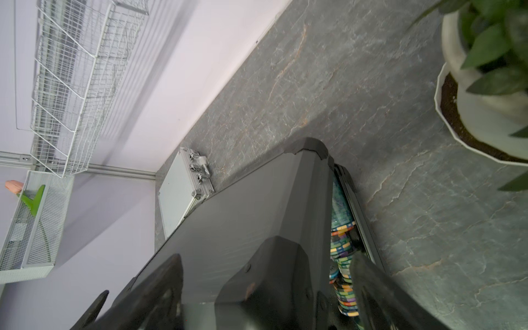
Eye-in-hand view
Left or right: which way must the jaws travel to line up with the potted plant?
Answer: right
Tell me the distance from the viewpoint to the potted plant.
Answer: about 84 millimetres
